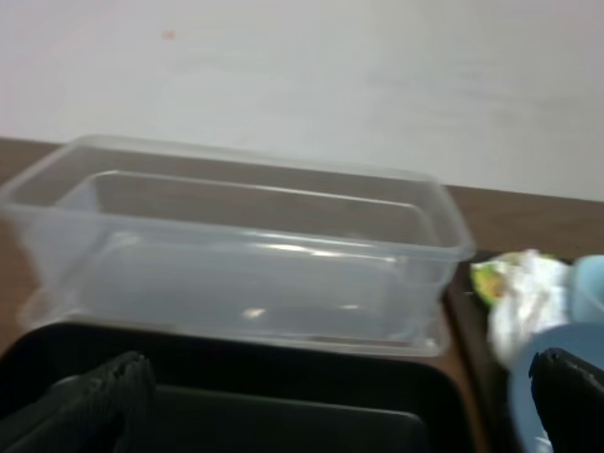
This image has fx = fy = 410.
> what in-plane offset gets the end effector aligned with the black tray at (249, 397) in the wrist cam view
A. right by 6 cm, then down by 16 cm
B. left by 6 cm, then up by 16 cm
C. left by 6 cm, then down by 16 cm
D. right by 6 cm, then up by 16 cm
C
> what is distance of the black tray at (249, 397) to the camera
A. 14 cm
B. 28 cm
B
